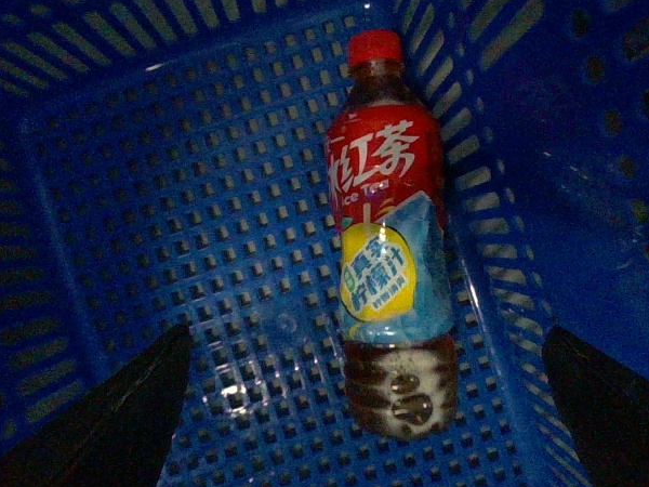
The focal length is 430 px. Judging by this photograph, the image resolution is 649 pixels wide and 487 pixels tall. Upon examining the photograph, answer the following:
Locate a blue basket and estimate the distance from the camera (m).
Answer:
[145,174], 0.279 m

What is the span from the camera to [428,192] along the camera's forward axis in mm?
228

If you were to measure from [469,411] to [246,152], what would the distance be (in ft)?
0.738

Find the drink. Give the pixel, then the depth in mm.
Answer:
(391, 228), 225 mm

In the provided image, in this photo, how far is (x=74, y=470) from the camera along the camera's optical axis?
62mm

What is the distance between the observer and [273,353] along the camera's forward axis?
0.282m

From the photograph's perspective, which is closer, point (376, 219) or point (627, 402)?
point (627, 402)

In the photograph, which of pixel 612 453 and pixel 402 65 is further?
pixel 402 65

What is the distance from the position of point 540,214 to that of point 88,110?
0.899 feet

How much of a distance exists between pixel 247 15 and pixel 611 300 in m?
0.245

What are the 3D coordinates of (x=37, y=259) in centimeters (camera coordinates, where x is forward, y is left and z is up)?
(26.4, 17.7, -1.0)

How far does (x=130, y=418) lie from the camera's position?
0.075 m

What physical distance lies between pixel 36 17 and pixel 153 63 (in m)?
0.072

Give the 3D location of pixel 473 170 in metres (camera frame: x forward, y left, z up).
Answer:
(0.234, -0.081, 0.040)

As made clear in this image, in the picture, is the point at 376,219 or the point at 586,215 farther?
the point at 376,219

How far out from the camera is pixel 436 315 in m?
0.228

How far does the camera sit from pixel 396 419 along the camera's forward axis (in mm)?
225

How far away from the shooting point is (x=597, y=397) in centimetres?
8.1

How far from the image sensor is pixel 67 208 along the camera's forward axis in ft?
0.916
